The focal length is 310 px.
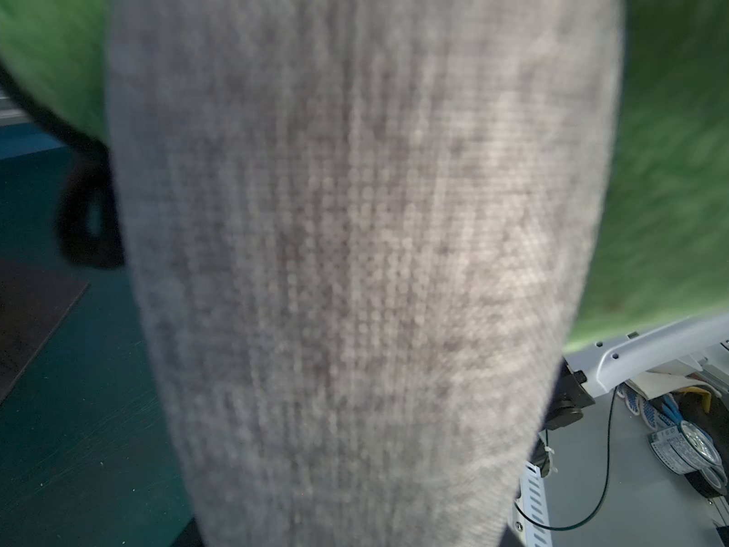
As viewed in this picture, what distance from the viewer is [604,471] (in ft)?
1.69

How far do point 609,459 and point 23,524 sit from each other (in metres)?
0.76

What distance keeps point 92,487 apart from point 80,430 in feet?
0.15

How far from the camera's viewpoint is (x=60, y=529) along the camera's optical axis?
0.19m

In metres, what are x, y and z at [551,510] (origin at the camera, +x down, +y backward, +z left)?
(0.298, -0.412, -0.250)

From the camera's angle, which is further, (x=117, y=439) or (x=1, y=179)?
(x=1, y=179)

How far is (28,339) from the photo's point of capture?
252 mm

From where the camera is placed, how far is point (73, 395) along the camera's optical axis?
9.61 inches

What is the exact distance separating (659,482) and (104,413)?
0.85 m

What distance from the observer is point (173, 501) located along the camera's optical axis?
23.2 centimetres

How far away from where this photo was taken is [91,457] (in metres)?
0.23

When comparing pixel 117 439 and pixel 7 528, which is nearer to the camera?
pixel 7 528

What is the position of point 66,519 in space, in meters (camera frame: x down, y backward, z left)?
(0.167, -0.197, 0.218)

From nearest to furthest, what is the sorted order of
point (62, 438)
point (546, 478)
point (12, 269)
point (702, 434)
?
point (62, 438) → point (12, 269) → point (546, 478) → point (702, 434)

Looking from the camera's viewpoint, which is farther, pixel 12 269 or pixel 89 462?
pixel 12 269

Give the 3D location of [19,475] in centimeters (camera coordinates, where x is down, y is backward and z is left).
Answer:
(13.9, -19.9, 25.6)

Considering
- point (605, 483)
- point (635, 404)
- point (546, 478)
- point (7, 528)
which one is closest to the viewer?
point (7, 528)

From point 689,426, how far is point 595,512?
33.5 cm

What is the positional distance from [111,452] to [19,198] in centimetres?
31.2

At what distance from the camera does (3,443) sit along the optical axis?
0.21 m

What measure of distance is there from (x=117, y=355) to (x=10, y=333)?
0.09m

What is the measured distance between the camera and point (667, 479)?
580mm

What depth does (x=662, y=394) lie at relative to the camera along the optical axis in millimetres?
738
